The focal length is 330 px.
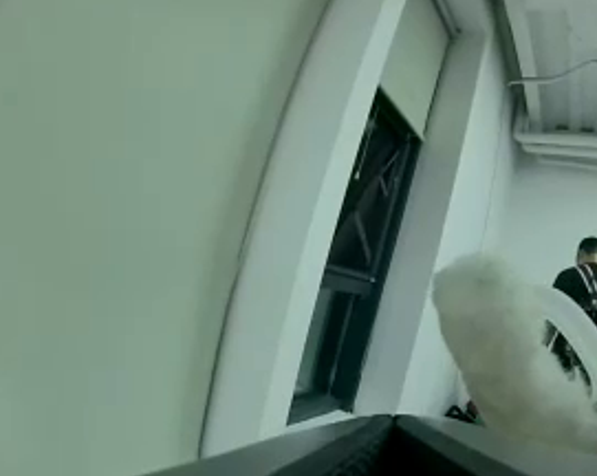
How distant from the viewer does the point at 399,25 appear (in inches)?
49.91

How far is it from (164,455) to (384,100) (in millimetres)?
1443

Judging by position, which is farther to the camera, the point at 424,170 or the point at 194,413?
the point at 424,170

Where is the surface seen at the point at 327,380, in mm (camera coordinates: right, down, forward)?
(120, 720, 1612)

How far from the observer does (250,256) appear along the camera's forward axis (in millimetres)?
896

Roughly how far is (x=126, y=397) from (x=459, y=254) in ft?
5.163

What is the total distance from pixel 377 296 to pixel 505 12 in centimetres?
188.7

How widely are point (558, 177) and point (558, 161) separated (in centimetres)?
14.0

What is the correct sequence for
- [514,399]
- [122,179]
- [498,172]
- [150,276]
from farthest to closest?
[498,172]
[150,276]
[122,179]
[514,399]

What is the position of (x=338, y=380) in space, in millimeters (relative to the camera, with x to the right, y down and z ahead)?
(174, 713, 1585)

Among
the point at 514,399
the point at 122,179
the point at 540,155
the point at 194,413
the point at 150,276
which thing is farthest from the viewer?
the point at 540,155

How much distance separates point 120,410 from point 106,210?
44.1 centimetres

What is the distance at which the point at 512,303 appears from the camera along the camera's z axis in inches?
6.15

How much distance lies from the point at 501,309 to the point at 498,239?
256.1 cm

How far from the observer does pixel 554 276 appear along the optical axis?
7.042 feet

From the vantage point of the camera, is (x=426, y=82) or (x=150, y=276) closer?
(x=150, y=276)

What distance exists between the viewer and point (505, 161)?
2.148 metres

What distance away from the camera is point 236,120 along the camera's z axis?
0.841 m

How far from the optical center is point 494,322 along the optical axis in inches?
6.12

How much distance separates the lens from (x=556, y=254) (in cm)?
216.9

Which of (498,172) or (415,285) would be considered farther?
(498,172)

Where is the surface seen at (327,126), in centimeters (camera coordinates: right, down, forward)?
(6.4, -28.3, 83.5)

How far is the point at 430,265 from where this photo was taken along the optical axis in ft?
4.653
